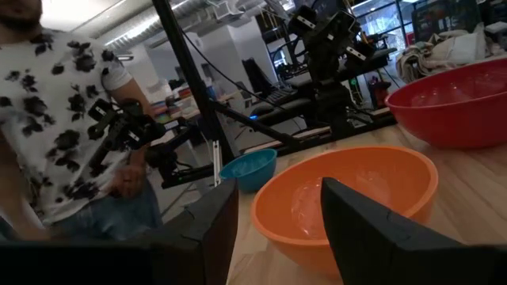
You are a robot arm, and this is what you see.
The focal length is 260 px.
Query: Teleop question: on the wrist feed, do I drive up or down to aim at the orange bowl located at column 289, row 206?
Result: down
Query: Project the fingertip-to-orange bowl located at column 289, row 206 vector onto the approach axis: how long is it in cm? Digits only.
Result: 21.0
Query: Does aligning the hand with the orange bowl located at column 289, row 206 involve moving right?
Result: Yes.
